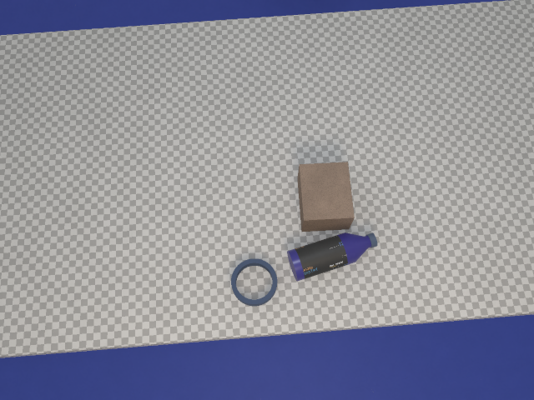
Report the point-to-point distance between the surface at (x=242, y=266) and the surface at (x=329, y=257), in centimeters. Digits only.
18
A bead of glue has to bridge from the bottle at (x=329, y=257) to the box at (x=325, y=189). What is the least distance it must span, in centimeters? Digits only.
2
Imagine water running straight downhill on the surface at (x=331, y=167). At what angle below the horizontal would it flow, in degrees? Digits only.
0
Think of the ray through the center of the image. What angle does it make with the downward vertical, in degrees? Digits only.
20
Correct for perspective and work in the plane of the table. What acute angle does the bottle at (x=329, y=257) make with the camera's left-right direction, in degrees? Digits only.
18
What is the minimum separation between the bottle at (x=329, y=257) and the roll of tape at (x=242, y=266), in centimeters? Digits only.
4
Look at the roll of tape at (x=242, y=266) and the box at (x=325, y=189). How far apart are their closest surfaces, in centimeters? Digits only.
10
